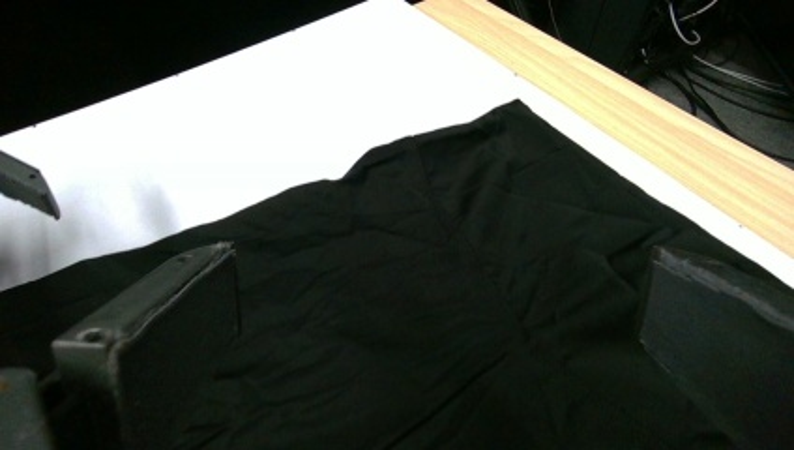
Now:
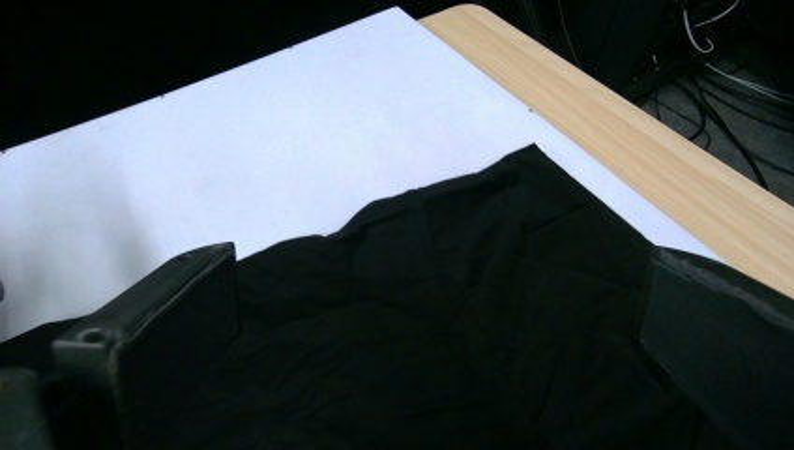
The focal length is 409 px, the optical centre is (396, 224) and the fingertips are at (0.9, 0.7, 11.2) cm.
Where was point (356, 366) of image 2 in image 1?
[361, 283]
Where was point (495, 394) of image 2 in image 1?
[485, 300]
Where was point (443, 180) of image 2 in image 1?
[436, 129]
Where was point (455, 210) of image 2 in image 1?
[447, 153]
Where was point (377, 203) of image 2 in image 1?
[376, 149]
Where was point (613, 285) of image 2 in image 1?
[589, 213]
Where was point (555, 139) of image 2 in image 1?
[538, 97]
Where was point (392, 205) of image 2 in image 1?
[390, 150]
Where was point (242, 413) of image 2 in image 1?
[260, 325]
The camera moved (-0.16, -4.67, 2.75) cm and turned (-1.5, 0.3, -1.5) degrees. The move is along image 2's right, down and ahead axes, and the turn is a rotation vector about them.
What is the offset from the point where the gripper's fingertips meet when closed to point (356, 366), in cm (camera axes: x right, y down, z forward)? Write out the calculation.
In image 1: (361, 283)
Lens distortion: small
With the camera's turn undone = (361, 283) rotated by (1.5, -0.3, 1.5) degrees = (358, 271)
Disparity in y = 271 - 366 = -95 px
Pixels from centre = 271 - 224 = 47 px
Depth = (focal length × move down - pixels from centre × move ahead) / disparity = (409 × (-4.67) - 47 × 2.75) / (-95) = (-1910.03 - 129.25) / (-95) = -2039.28 / (-95) = 21.5 cm
Right of the camera = (x - centre x) × depth / focal length = (356 - 396) × 21.5 / 409 = -2.1 cm
Down from the camera = (y - centre y) × depth / focal length = (366 - 224) × 21.5 / 409 = 7.5 cm
Offset = (right, down, depth) - fingertips = (-2.1, 7.5, 21.5) - (0.9, 0.7, 11.2) = (-3.0, 6.8, 10.3) cm
Between the fingers? no
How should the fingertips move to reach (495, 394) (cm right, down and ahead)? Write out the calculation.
In image 1: (485, 300)
Lens distortion: small
With the camera's turn undone = (485, 300) rotated by (1.5, -0.3, 1.5) degrees = (480, 291)
Disparity in y = 291 - 394 = -103 px
Pixels from centre = 291 - 224 = 67 px
Depth = (focal length × move down - pixels from centre × move ahead) / disparity = (409 × (-4.67) - 67 × 2.75) / (-103) = (-1910.03 - 184.25) / (-103) = -2094.28 / (-103) = 20.3 cm
Right of the camera = (x - centre x) × depth / focal length = (495 - 396) × 20.3 / 409 = 4.9 cm
Down from the camera = (y - centre y) × depth / focal length = (394 - 224) × 20.3 / 409 = 8.4 cm
Offset = (right, down, depth) - fingertips = (4.9, 8.4, 20.3) - (0.9, 0.7, 11.2) = (4.0, 7.7, 9.1) cm
Between the fingers? no
